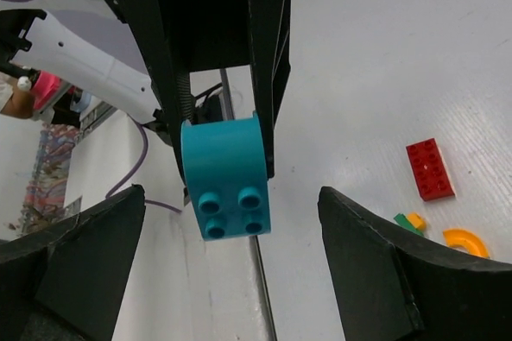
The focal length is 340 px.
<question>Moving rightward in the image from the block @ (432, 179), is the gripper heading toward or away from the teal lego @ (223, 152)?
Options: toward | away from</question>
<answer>away from</answer>
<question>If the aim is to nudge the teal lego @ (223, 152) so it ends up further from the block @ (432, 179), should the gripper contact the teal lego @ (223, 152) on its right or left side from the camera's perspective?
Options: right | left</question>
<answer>right</answer>
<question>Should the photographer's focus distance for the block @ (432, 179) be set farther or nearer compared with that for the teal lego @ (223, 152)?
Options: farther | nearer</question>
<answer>farther</answer>
